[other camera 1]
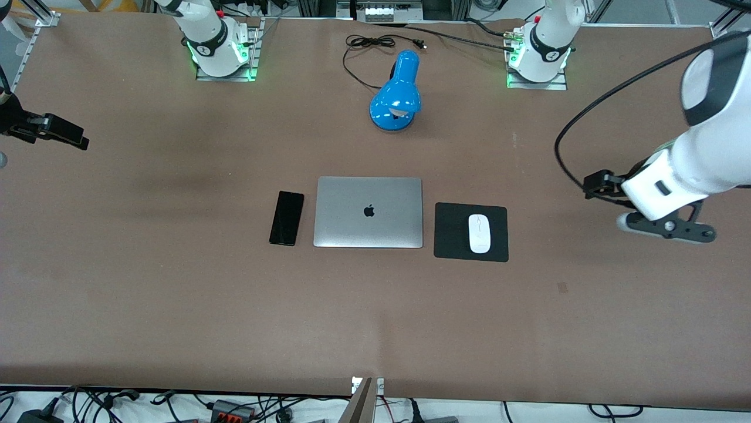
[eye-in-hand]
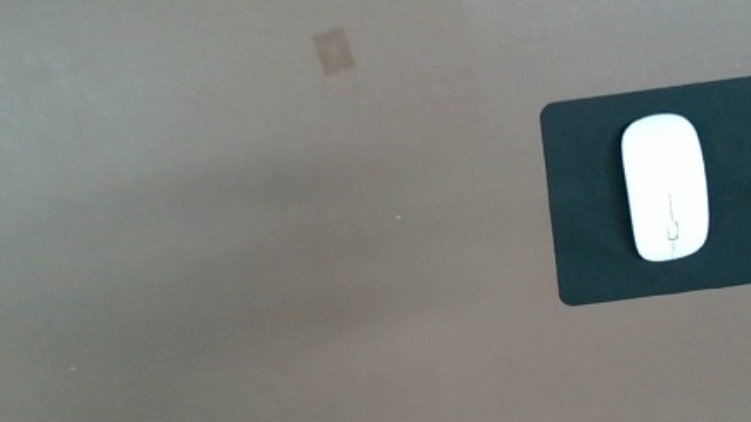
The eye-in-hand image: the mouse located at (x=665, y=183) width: 5.9 cm.
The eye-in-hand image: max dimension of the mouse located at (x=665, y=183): 11.1 cm.
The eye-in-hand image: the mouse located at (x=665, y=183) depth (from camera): 50.1 cm.
